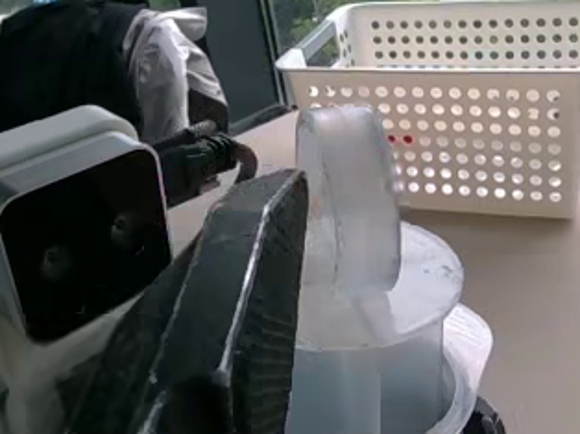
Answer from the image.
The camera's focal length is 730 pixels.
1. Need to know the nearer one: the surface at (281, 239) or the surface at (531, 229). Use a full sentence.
From the camera's viewpoint, the closer of the surface at (281, 239) and the surface at (531, 229) is the surface at (281, 239).
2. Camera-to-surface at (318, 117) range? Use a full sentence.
The camera sees the surface at (318, 117) at a depth of 17.8 centimetres.
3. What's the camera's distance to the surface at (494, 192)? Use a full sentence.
Measured from the camera, the surface at (494, 192) is 54.1 centimetres away.
